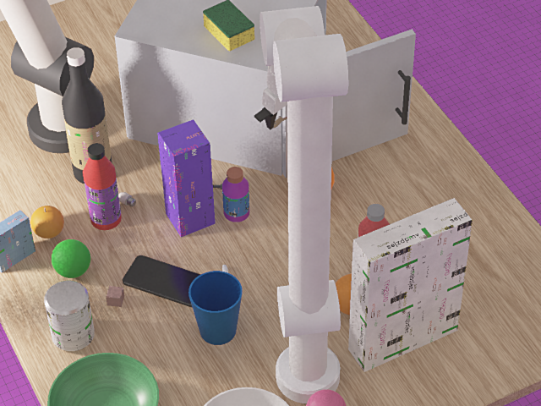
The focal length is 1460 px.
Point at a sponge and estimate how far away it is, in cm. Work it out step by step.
Pixel: (228, 24)
Opposite edges: (211, 7), (247, 42)
Size in pixels = √((247 − 211)² + (42 − 7)²) = 50 px
True size ≈ 9.5 cm
Depth = focal length × true size / size in pixels = 1460 × 9.5 / 50 = 277.4 cm
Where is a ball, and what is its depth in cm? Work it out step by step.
Pixel: (71, 258)
Opposite edges: (51, 258), (90, 258)
Size in pixels = 90 − 51 = 39 px
True size ≈ 6.7 cm
Depth = focal length × true size / size in pixels = 1460 × 6.7 / 39 = 250.8 cm
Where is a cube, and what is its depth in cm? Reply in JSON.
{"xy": [115, 296], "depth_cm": 256.4}
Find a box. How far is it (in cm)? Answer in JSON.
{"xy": [407, 283], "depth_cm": 235.6}
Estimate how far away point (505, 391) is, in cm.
245.0
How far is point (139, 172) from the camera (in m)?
2.799
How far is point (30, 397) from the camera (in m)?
3.456
